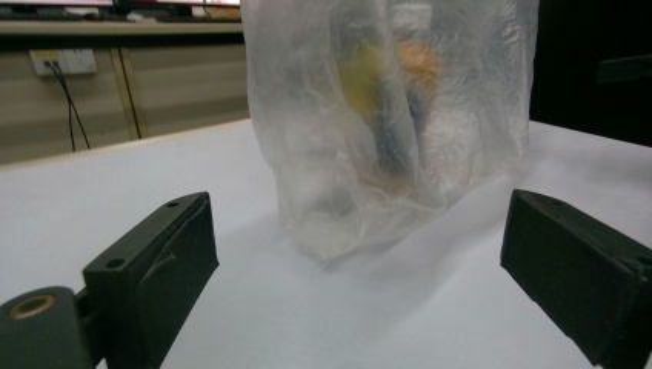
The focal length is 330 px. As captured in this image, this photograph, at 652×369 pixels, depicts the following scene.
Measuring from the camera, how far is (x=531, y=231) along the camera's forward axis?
84mm

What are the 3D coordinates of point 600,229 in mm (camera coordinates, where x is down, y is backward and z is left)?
(10, -73, -61)

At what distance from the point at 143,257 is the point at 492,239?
0.260 m

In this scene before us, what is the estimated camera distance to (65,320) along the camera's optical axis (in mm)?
53

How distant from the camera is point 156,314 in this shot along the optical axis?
67 mm

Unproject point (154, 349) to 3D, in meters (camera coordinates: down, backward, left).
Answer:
(0.033, -0.067, 0.035)

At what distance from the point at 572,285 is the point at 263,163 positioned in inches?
13.41

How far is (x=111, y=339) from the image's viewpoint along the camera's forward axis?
0.204ft

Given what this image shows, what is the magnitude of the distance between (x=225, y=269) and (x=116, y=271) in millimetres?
182

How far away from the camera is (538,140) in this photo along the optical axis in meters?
0.430

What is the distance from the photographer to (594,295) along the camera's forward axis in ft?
0.214

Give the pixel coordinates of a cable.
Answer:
[62, 82]

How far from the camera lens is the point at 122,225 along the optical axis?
28.0 cm

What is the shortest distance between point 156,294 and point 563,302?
0.286 feet

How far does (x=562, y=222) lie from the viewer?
0.247 ft

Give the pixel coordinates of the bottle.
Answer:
(389, 99)
